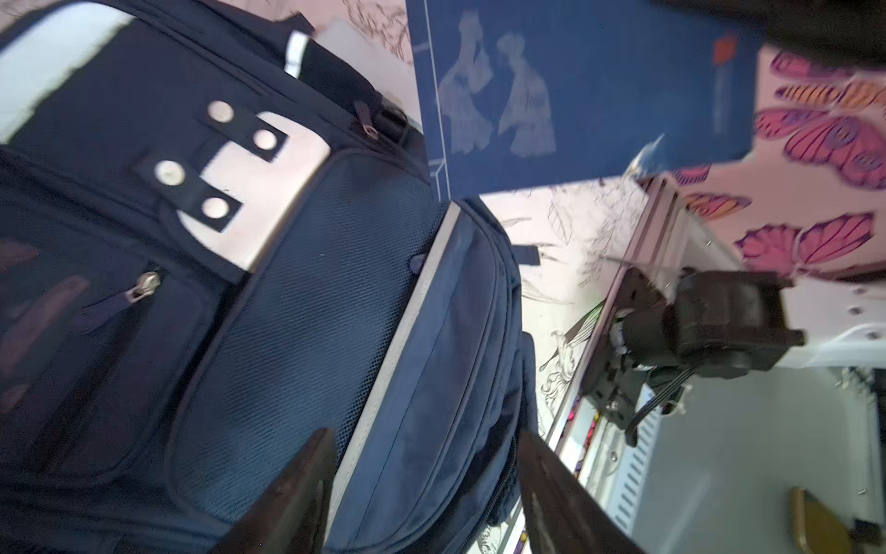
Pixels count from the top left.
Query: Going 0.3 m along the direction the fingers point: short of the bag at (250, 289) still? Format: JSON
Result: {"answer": false}
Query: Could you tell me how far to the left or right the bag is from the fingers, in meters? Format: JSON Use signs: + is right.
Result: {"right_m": -0.110}
